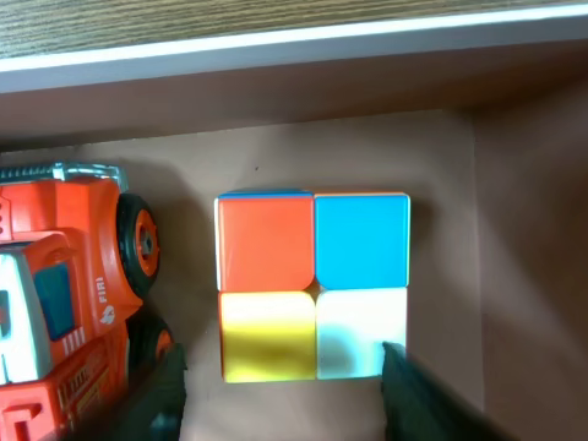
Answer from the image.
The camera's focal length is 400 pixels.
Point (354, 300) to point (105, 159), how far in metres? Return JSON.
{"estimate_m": 0.103}
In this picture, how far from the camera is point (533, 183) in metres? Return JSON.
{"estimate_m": 0.123}
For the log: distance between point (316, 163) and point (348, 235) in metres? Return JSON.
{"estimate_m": 0.054}
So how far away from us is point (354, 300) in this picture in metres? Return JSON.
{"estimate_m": 0.104}
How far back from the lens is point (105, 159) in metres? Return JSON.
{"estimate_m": 0.144}
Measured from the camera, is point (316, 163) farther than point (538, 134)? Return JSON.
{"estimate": true}
